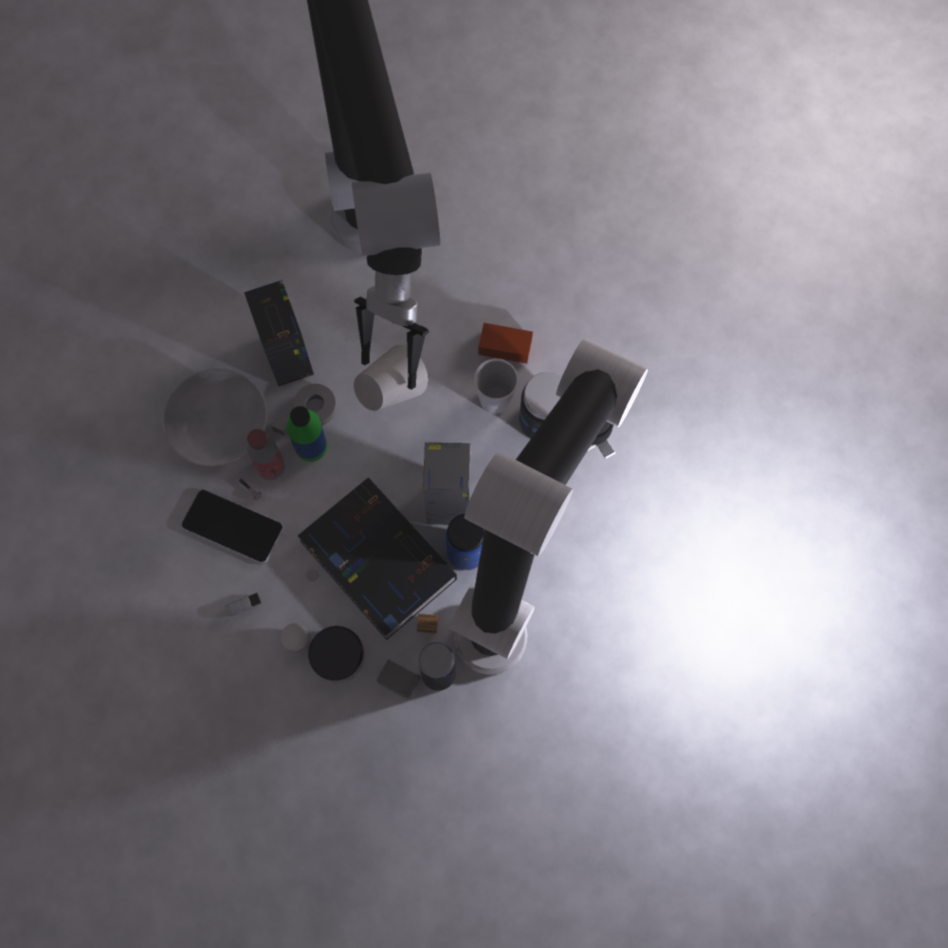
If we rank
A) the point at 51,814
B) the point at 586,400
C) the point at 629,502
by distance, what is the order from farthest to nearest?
the point at 629,502
the point at 51,814
the point at 586,400

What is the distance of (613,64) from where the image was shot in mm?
2244

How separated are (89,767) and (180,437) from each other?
53.6cm

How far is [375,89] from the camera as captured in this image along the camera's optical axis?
1.566m

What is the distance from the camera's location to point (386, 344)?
2.063m

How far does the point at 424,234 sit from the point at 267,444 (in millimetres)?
485

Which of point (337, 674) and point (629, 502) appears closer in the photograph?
point (337, 674)

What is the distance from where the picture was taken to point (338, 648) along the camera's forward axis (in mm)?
1863

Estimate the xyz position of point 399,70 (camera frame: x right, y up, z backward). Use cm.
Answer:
(-13.7, 74.5, -223.9)

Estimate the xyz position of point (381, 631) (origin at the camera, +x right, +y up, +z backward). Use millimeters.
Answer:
(-143, -244, -1873)

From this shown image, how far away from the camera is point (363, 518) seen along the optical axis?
1.931 metres

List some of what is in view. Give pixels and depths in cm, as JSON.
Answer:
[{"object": "block", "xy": [505, 342], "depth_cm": 202.9}]

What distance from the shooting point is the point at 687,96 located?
2.223m

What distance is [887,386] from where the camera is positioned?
2.042 m

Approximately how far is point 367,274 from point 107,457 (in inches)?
21.15

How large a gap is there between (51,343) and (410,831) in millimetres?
1012

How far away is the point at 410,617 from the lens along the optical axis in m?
1.913

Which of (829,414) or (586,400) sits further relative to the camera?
(829,414)
